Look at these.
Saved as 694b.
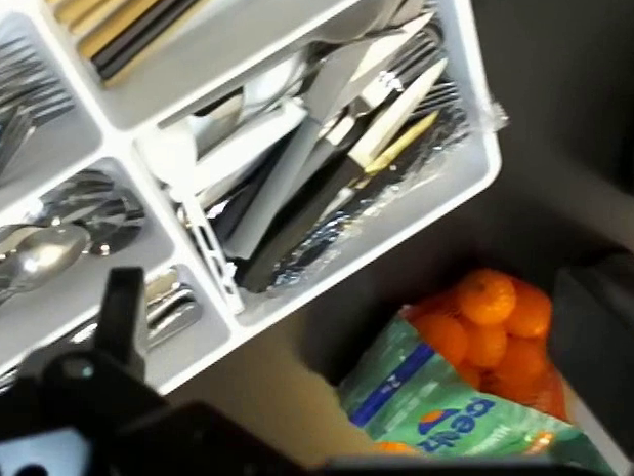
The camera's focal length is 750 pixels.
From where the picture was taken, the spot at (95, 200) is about 42.3 centimeters away.
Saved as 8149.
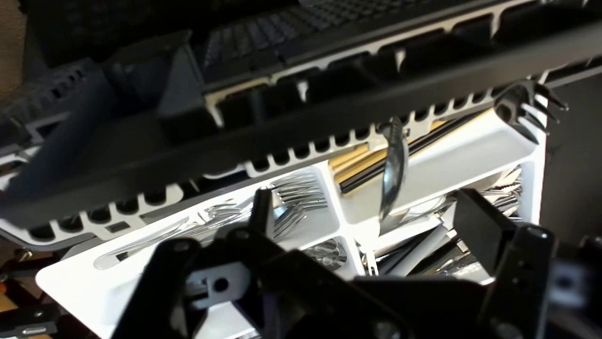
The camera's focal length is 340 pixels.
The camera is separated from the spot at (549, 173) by 44.7 centimeters.
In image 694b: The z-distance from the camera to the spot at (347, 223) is 52.4 centimeters.
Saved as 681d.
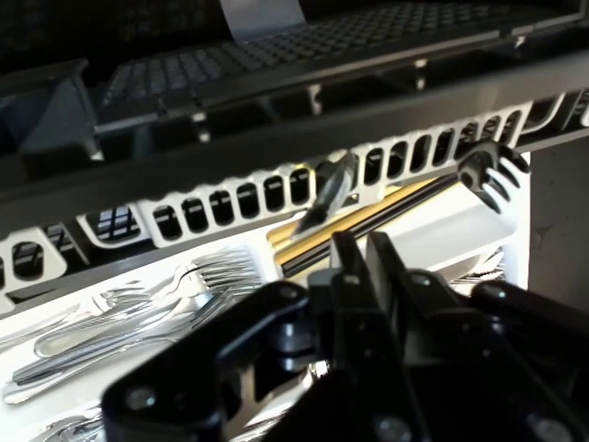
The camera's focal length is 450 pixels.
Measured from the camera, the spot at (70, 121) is 11.7 centimeters away.
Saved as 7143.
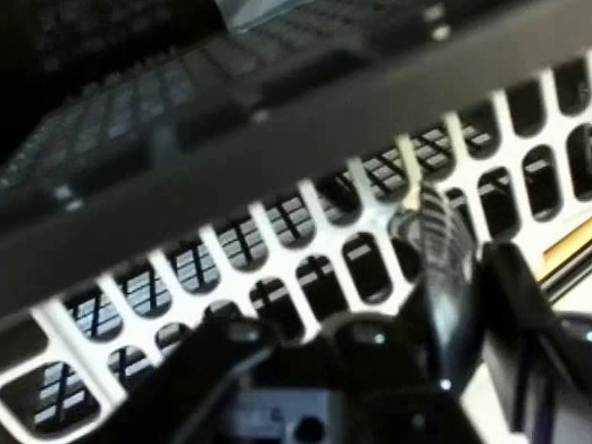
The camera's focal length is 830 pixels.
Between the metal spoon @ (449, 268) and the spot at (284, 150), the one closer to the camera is the spot at (284, 150).
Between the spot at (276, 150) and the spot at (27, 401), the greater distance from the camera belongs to the spot at (27, 401).
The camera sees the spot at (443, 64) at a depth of 11.7 centimeters.
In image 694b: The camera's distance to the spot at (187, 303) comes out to 52.2 centimeters.
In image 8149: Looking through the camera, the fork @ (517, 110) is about 19.3 centimeters away.
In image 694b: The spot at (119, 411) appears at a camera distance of 10.1 centimeters.
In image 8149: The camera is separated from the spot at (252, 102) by 7.7 centimeters.
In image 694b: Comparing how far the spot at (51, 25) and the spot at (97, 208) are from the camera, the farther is the spot at (97, 208).
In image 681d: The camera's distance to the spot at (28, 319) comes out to 33.6 centimeters.
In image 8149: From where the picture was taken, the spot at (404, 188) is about 37.0 centimeters away.
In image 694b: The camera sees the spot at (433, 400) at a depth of 61.8 centimeters.
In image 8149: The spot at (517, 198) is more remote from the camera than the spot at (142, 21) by 13.8 centimeters.
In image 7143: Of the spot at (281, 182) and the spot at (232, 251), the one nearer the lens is the spot at (281, 182).
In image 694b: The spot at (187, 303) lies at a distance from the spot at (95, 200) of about 12.6 centimeters.
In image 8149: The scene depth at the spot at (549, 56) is 7.2 centimeters.
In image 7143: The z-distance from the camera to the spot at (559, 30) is 11.8 centimeters.
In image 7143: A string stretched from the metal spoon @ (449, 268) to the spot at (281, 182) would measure 4.7 centimeters.
